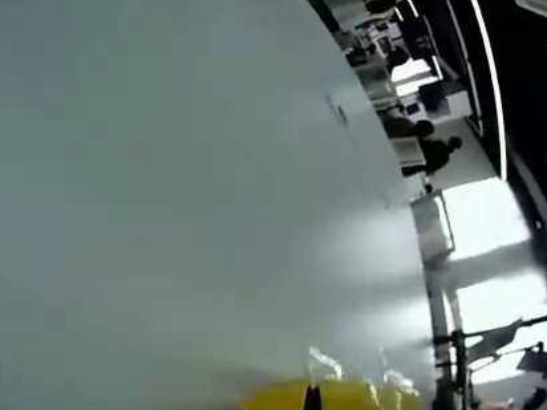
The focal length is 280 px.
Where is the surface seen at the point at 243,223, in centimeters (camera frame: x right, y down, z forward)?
(-1.7, 1.1, 16.4)

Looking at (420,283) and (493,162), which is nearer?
(420,283)

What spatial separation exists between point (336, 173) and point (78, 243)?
302 mm

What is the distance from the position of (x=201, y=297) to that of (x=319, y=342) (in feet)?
0.361

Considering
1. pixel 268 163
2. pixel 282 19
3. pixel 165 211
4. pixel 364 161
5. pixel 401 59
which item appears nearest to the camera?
pixel 165 211

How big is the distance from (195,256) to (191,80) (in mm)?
113

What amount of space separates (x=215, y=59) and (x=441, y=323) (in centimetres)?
222.6

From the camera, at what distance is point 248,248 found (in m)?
0.161

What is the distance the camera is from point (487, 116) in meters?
4.401

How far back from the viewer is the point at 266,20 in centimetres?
32.5

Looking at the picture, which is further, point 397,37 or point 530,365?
point 397,37

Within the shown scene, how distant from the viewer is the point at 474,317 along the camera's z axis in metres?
3.330

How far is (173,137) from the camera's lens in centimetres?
13.9

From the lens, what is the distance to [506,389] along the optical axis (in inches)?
90.40

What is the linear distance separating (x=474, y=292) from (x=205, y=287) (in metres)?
4.951

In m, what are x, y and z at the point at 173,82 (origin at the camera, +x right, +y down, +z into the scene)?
(-0.061, -0.075, 0.151)

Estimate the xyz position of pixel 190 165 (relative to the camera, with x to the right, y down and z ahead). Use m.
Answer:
(-0.044, -0.022, 0.144)

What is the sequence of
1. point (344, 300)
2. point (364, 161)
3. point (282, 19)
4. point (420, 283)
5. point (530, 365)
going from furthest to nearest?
1. point (530, 365)
2. point (420, 283)
3. point (364, 161)
4. point (282, 19)
5. point (344, 300)

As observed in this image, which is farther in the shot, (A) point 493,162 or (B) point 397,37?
(A) point 493,162

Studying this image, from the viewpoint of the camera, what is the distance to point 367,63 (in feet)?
7.314

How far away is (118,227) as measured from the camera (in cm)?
9.9

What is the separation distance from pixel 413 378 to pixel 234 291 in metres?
0.456

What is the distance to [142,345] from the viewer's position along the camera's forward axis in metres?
0.088
